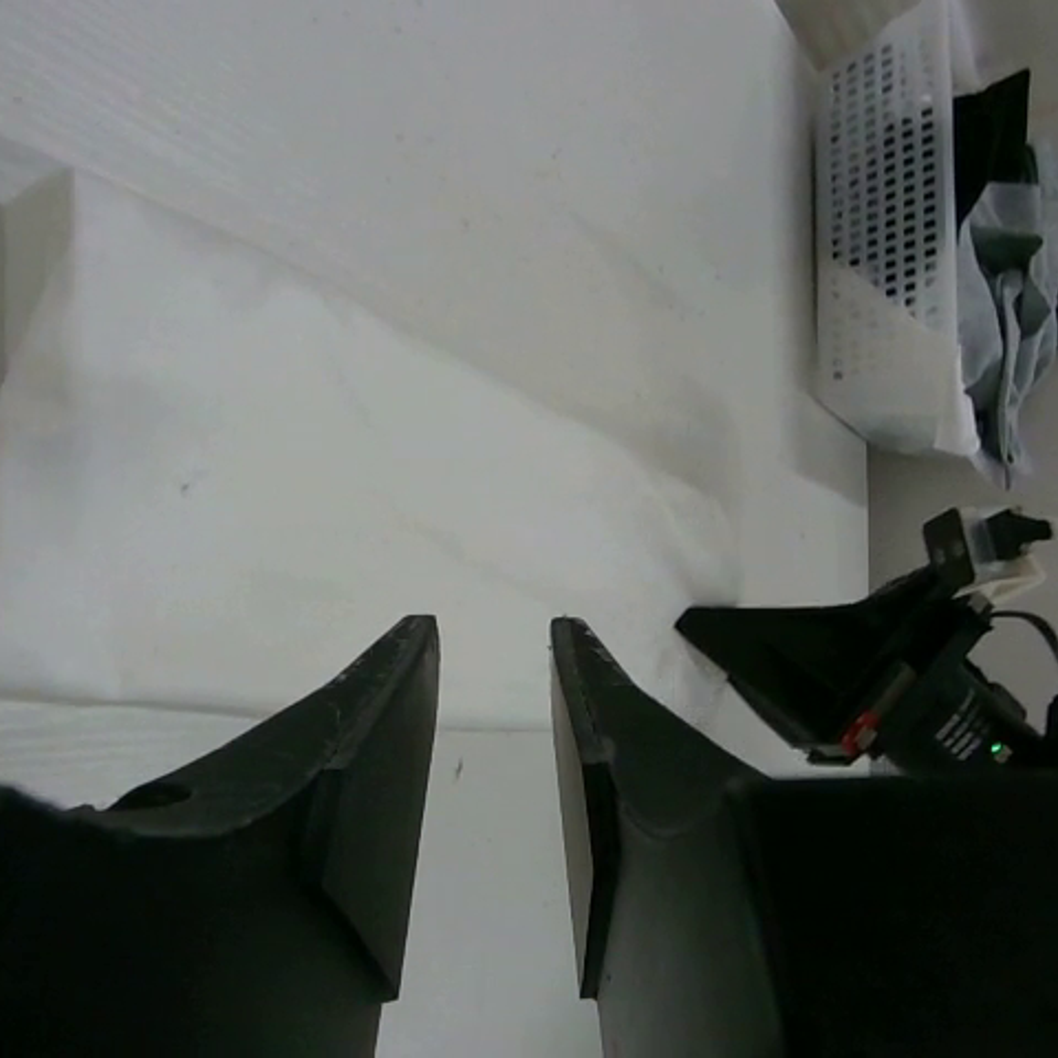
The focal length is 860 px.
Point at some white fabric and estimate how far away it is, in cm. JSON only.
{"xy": [228, 474], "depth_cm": 23.7}
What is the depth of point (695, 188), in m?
0.49
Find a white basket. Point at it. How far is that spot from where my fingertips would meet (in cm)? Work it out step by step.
Where the fingertips would meet: pixel (489, 637), depth ≈ 14.9 cm
White basket: pixel (889, 318), depth ≈ 60.9 cm
Forward = object depth − fingertip depth = 60.9 − 14.9 = 46.0 cm
Right of the fingertips ≈ 27.0 cm
Down from the fingertips ≈ -17.5 cm
Total distance = √(forward² + right² + down²) = √(46.0² + 27.0² + (-17.5)²) = 56.1 cm
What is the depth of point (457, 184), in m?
0.32
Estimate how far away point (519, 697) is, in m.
0.34
